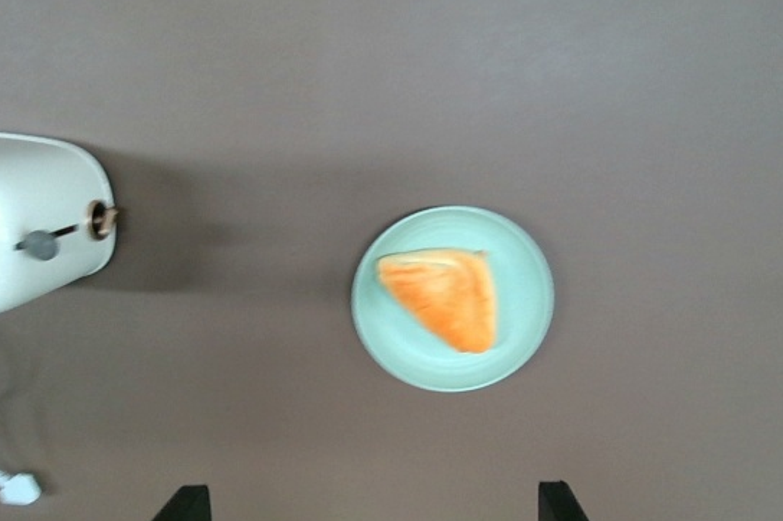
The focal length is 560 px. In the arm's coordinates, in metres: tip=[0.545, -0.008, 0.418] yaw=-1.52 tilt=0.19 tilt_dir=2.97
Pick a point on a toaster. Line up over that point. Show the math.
Toaster: at (6, 222)
Spot straight below the gripper: (423, 211)
Gap right in the picture: about -0.312 m
Gap up in the picture: about 0.022 m
Picture right, in the arm's axes = (cos(yaw), sin(yaw)) = (cos(-1.52), sin(-1.52)) = (0.051, -0.999)
Picture up, in the arm's axes = (-sin(yaw), cos(yaw)) = (0.999, 0.051)
Move = gap right * picture right + gap up * picture up = -0.312 * (0.051, -0.999) + 0.022 * (0.999, 0.051) = (0.006, 0.313) m
New position = tip + move = (0.545, -0.008) + (0.006, 0.313) = (0.551, 0.305) m
Length of the move = sqrt(0.006^2 + 0.313^2) = 0.313 m
Already lined up (within 0.02 m)? 0.313 >= 0.02, so no
